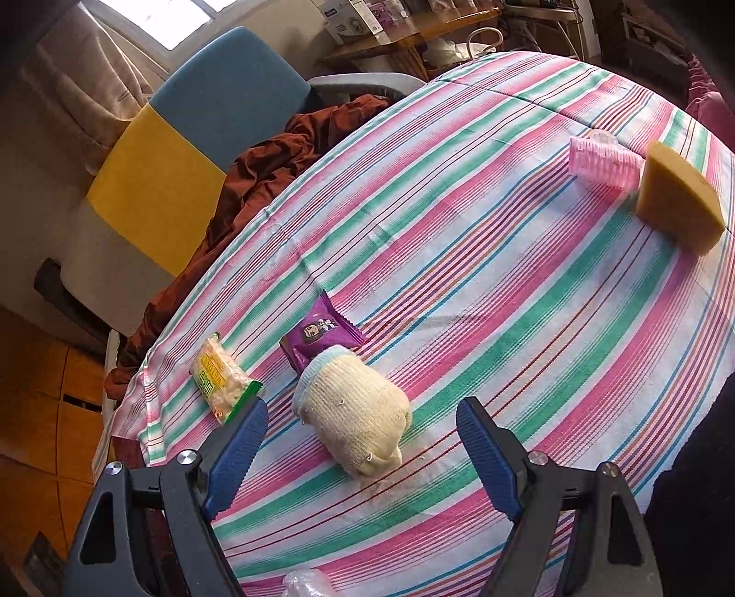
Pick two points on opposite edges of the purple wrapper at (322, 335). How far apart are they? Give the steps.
Actual span ≈ 5.2 cm
Edges: (291, 365), (344, 316)
Span in the image = √((344 − 291)² + (365 − 316)²) = 72 px
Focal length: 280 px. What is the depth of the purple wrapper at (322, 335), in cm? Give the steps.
Distance = focal length × actual span ÷ span in the image = 280 × 5.2 ÷ 72 = 20.2 cm
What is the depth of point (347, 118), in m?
0.427
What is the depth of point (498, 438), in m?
0.080
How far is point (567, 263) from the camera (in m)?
0.148
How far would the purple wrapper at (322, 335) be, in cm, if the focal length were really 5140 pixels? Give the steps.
Distance = focal length × actual span ÷ span in the image = 5140 × 5.2 ÷ 72 = 371.2 cm
